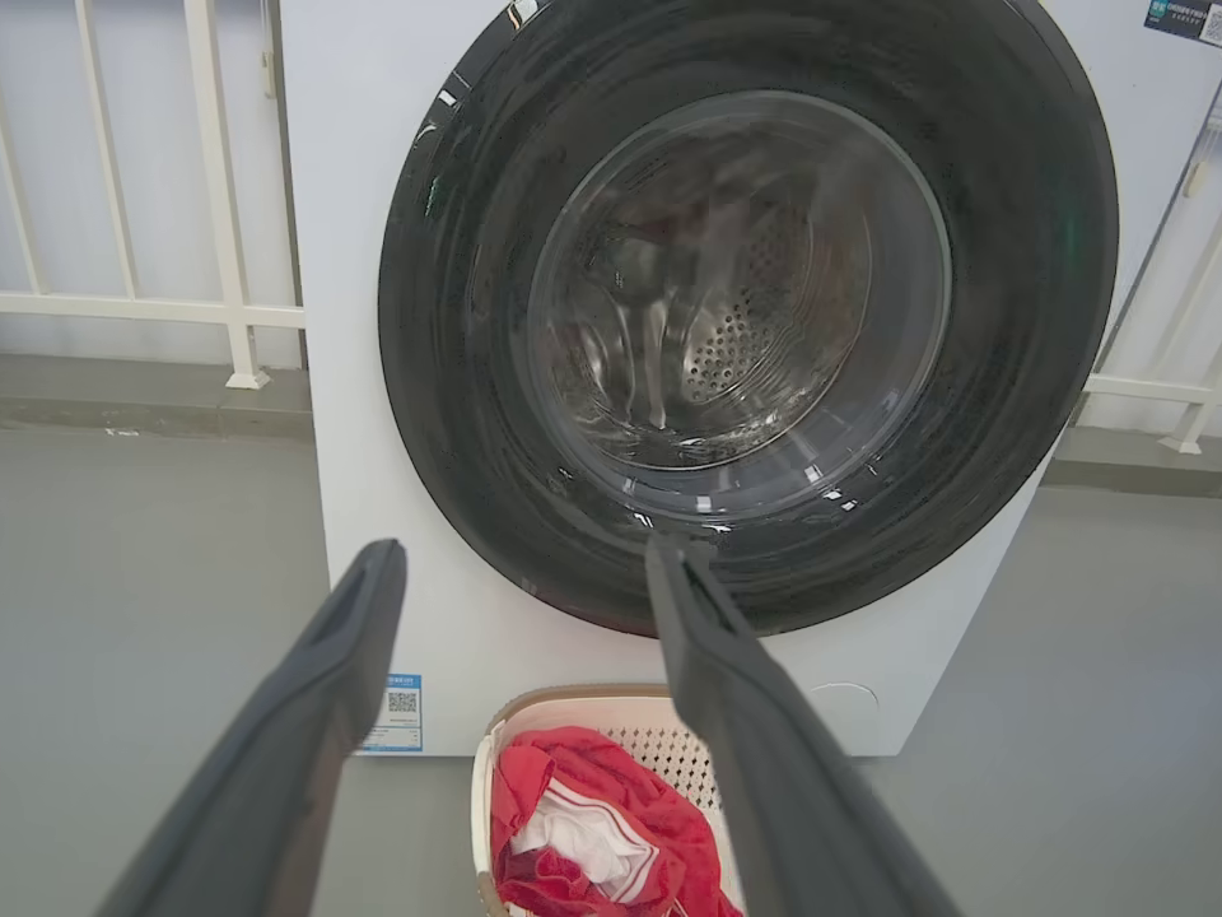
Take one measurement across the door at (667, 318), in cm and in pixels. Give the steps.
True size ≈ 45.6 cm
Edges: (378, 318), (1106, 318)
Apparent size = 1106 − 378 = 728 px
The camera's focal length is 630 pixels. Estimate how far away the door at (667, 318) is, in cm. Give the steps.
Depth = focal length × true size / apparent size = 630 × 45.6 / 728 = 39.5 cm
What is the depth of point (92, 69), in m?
0.976
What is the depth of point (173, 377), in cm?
120.8
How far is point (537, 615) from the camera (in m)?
0.527
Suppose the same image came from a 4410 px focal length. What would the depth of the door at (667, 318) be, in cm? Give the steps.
Depth = focal length × true size / apparent size = 4410 × 45.6 / 728 = 276.2 cm
